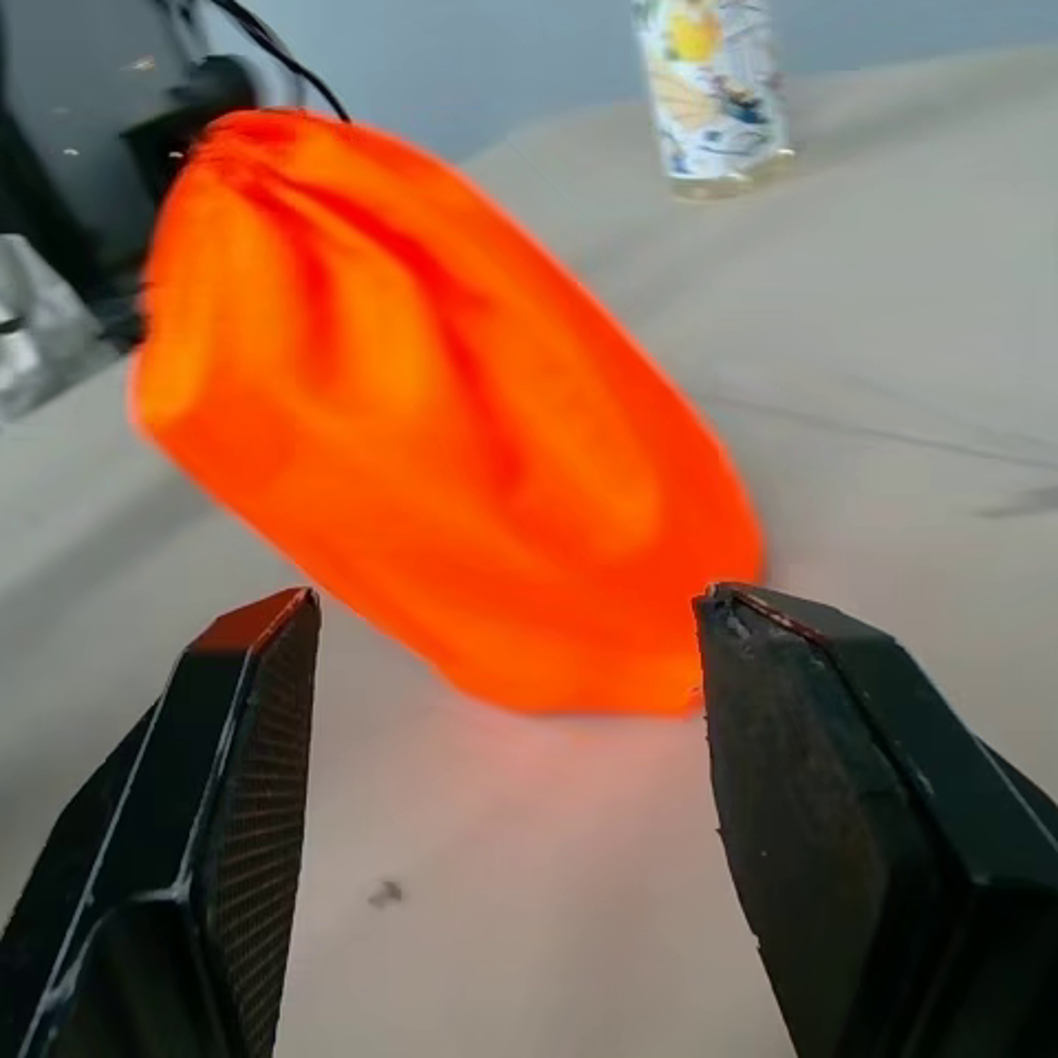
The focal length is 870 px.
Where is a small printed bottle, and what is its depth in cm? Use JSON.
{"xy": [710, 87], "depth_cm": 44.3}
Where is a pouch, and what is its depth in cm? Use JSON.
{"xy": [437, 444], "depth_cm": 17.3}
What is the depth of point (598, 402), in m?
0.182
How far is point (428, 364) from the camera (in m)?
0.171
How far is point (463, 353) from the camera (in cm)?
17.6
